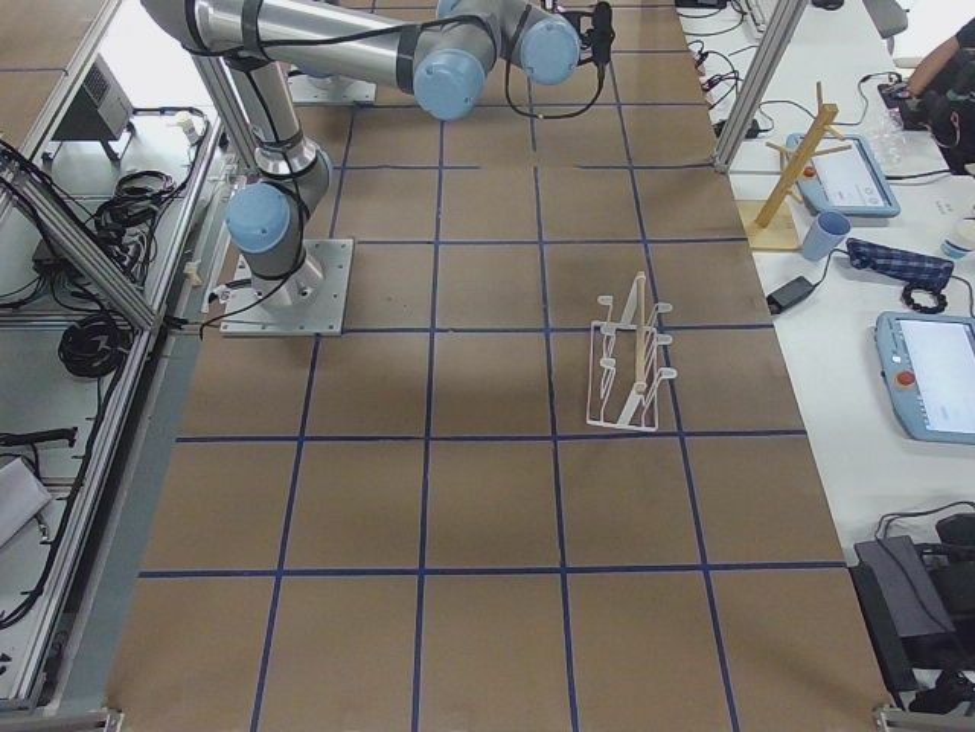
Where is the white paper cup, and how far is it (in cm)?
(959, 240), 131.0 cm
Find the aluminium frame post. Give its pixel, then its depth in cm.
(780, 29), 110.3 cm
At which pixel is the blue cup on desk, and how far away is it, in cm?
(827, 229), 129.8 cm
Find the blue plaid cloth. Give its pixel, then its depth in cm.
(910, 270), 130.8 cm
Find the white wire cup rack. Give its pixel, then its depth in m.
(623, 375), 1.118 m
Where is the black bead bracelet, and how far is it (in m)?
(907, 292), 1.308 m
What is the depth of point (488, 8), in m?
0.694
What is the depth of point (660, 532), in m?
0.975
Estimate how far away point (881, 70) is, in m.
1.723
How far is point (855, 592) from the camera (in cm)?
92.0
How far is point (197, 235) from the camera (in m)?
2.304
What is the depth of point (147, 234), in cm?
215.2
